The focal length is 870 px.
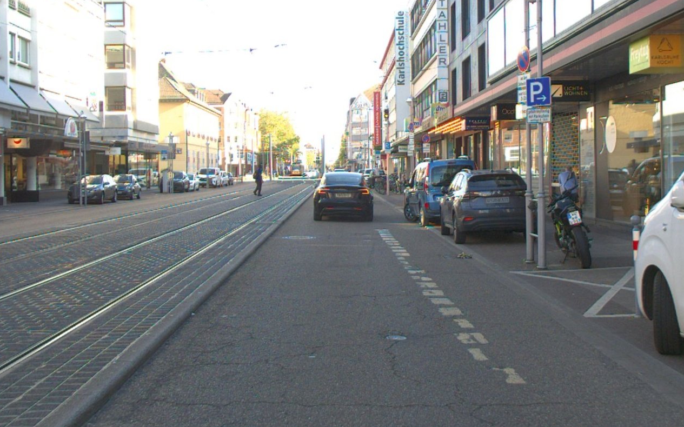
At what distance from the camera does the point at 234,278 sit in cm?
1268

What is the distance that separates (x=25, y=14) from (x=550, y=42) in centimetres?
3366

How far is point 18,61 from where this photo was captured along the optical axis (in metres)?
46.2

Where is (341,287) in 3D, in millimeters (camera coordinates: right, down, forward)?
(-3, 939, 11722)

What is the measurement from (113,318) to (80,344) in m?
1.31

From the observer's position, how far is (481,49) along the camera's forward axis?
38.7 metres

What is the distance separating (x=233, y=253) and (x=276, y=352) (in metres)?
8.21

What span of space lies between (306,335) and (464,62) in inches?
1423

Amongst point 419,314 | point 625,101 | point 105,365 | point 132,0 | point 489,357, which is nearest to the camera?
point 105,365

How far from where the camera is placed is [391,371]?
6954 mm

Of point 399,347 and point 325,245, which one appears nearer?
point 399,347

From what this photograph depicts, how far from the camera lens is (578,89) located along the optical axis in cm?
2089

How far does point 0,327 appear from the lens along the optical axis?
27.9 feet

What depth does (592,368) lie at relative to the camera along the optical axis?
696 cm

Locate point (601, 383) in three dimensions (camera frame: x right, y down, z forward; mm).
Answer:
(1922, 1203, 6522)

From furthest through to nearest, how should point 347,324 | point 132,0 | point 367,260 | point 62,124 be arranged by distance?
point 132,0 → point 62,124 → point 367,260 → point 347,324

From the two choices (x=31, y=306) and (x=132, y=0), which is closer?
(x=31, y=306)

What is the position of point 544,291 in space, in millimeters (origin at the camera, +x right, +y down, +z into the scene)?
(2602, 949, 11261)

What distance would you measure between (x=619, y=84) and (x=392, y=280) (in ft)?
32.6

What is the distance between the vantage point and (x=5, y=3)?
43.7 meters

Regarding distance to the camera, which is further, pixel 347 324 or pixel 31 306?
pixel 31 306

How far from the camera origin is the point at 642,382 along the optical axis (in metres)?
6.54

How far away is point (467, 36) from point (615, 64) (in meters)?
26.0
